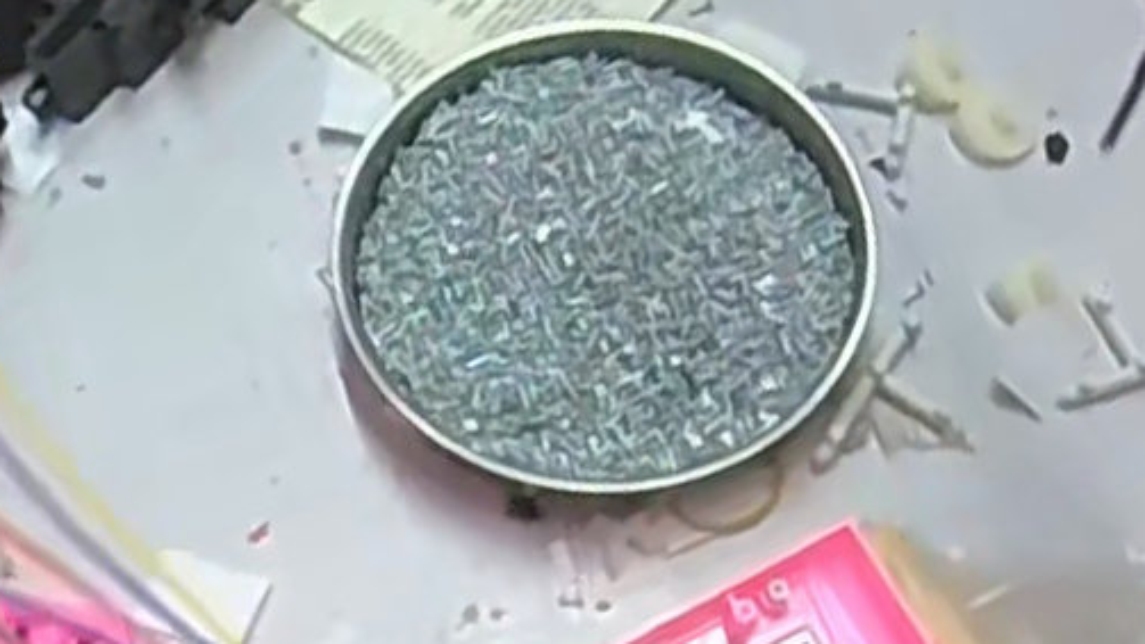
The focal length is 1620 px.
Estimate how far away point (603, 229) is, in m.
0.421
